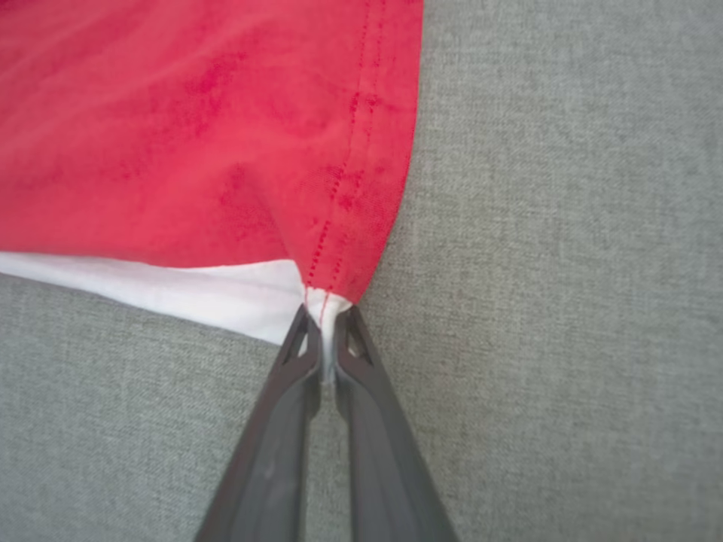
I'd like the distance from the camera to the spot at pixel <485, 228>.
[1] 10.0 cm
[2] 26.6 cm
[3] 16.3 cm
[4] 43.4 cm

[1]

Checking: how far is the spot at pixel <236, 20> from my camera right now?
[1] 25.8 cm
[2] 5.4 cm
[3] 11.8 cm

[3]

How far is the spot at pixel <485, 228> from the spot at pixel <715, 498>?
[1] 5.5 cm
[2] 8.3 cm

[2]

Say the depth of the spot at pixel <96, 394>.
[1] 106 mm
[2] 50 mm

[1]

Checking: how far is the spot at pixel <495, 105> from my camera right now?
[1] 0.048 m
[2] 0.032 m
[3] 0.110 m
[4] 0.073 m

[3]

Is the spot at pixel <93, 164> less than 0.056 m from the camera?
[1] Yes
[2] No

[2]

